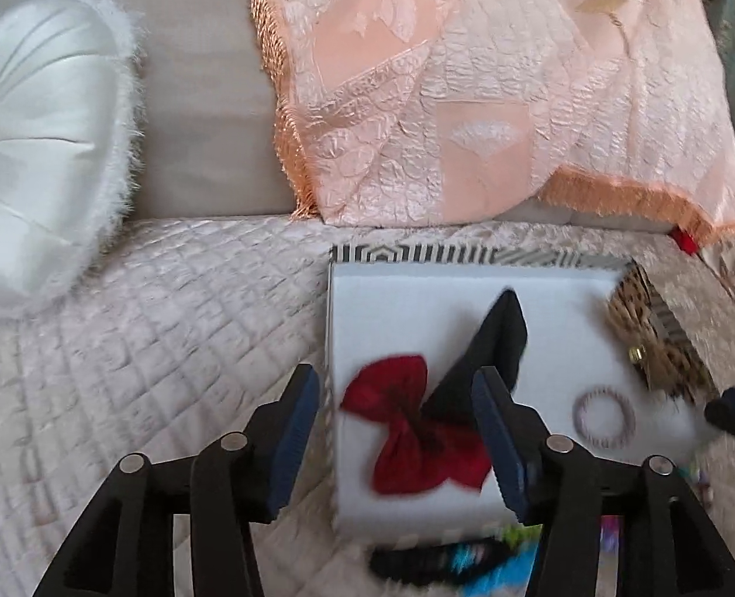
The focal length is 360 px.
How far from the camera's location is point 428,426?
20.7 cm

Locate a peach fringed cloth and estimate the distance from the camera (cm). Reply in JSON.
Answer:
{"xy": [487, 82], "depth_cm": 30.8}

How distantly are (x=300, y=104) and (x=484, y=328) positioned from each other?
0.824 feet

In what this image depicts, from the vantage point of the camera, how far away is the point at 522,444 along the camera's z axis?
0.249ft

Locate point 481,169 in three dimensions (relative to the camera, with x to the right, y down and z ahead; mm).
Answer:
(120, -138, 353)

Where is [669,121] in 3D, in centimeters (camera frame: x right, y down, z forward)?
(40.0, -23.7, 31.0)

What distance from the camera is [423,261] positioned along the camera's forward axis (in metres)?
0.313

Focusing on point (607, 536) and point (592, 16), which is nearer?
point (607, 536)

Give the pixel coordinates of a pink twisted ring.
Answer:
(604, 413)

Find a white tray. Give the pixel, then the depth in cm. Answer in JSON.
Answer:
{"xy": [399, 304], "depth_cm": 29.8}

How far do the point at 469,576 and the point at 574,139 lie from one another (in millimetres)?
411

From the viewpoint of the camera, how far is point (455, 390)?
0.203 metres

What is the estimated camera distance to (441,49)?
0.297 m

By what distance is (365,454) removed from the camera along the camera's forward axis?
208 mm

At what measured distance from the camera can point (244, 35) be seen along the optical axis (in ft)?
0.949

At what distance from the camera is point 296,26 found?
0.282 meters

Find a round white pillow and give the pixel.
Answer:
[25, 152]

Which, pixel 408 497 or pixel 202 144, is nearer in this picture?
pixel 408 497

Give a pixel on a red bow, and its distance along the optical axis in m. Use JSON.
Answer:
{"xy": [399, 421], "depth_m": 0.210}

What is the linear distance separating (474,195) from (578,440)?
0.886 ft

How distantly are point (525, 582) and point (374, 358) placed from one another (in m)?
0.187

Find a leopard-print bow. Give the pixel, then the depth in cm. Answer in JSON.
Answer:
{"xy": [656, 340], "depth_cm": 23.9}

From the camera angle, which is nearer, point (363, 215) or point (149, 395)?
point (149, 395)
